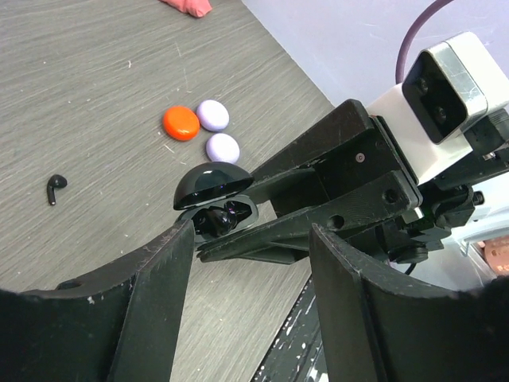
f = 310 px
Prompt: Would you say the tiny black earbud at (x=57, y=181) is left or right of the gripper? Tell me briefly.
Response: Confirmed: left.

Prompt: How far ahead of the fingertips is the tiny black earbud at (x=57, y=181), measured along the gripper's pointing direction? Tell me briefly.
Response: 12.7 cm forward.

